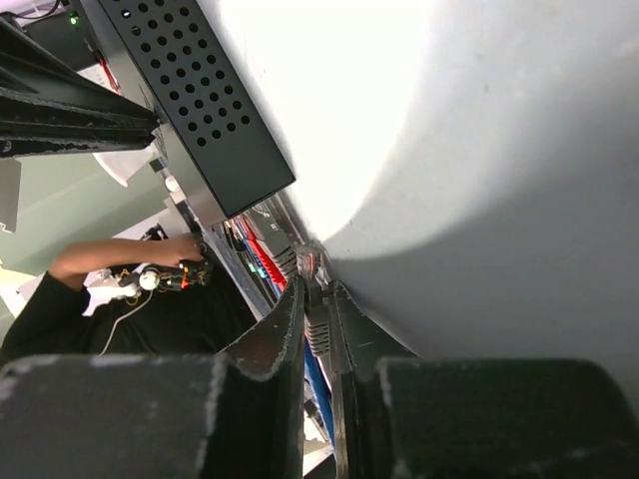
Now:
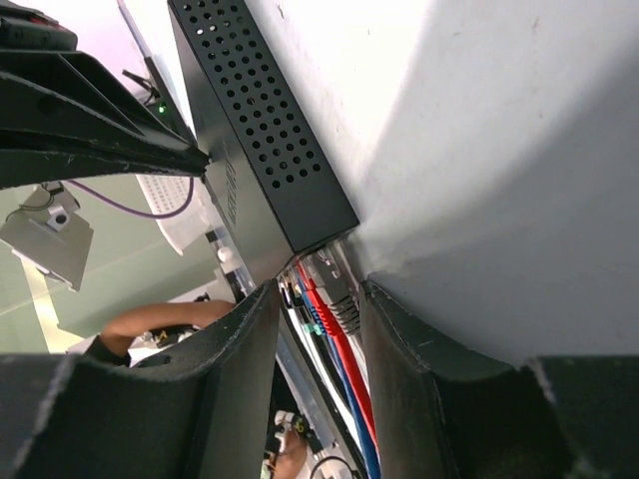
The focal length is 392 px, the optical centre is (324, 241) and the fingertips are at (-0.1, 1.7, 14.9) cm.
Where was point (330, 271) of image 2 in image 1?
[269, 223]
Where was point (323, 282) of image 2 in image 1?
[263, 236]
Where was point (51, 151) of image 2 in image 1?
out of view
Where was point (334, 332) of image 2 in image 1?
[278, 280]
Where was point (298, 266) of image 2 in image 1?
[236, 219]
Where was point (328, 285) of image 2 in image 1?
[268, 239]
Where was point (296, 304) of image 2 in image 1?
[238, 249]
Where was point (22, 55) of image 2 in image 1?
out of view
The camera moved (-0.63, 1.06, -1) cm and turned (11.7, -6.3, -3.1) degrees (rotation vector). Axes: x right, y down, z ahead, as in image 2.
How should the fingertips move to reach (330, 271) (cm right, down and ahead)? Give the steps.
In image 1: (269, 223)
Lens distortion: small
With the camera's turn undone = (269, 223) rotated by (-11.7, 6.3, 3.1) degrees = (311, 302)
Shift in y = 302 − 271 = 31 px
Pixels from centre = 302 − 241 = 61 px
Depth = (focal length × move down − pixels from centre × move ahead) ÷ shift = (392 × 1.06 − 61 × (-1)) ÷ 31 = (415.52 − (-61)) ÷ 31 = 476.52 ÷ 31 = 15.4 cm
Right of the camera = (x − centre x) × depth ÷ focal length = (330 − 324) × 15.4 ÷ 392 = 0.2 cm
Down from the camera = (y − centre y) × depth ÷ focal length = (271 − 241) × 15.4 ÷ 392 = 1.2 cm
Offset = (right, down, depth) − fingertips = (0.2, 1.2, 15.4) − (-0.1, 1.7, 14.9) = (0.3, -0.5, 0.5) cm
Would the fingertips close on that exact spot? maybe
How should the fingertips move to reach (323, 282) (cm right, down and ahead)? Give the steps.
In image 1: (263, 236)
Lens distortion: small
With the camera's turn undone = (263, 236) rotated by (-11.7, 6.3, 3.1) degrees = (304, 314)
Shift in y = 314 − 282 = 32 px
Pixels from centre = 314 − 241 = 73 px
Depth = (focal length × move down − pixels from centre × move ahead) ÷ shift = (392 × 1.06 − 73 × (-1)) ÷ 32 = (415.52 − (-73)) ÷ 32 = 488.52 ÷ 32 = 15.3 cm
Right of the camera = (x − centre x) × depth ÷ focal length = (323 − 324) × 15.3 ÷ 392 = 0.0 cm
Down from the camera = (y − centre y) × depth ÷ focal length = (282 − 241) × 15.3 ÷ 392 = 1.6 cm
Offset = (right, down, depth) − fingertips = (0.0, 1.6, 15.3) − (-0.1, 1.7, 14.9) = (0.1, -0.1, 0.4) cm
Would the fingertips close on that exact spot? yes
